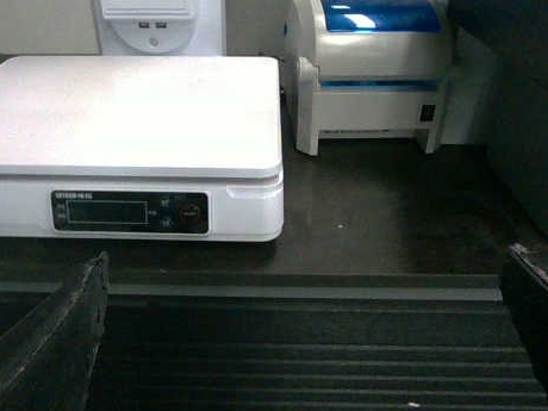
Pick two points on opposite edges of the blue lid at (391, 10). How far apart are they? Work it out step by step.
True span ≈ 11.9 cm
Edges: (324, 10), (433, 10)
Span in pixels = 433 − 324 = 109 px
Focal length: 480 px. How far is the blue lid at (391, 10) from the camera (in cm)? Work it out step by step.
Distance from the camera = focal length × true span ÷ span in pixels = 480 × 11.9 ÷ 109 = 52.4 cm
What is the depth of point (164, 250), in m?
0.425
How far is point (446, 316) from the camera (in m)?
0.423
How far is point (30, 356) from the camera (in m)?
0.072
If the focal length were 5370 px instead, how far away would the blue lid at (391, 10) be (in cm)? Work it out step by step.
Distance from the camera = focal length × true span ÷ span in pixels = 5370 × 11.9 ÷ 109 = 586.3 cm
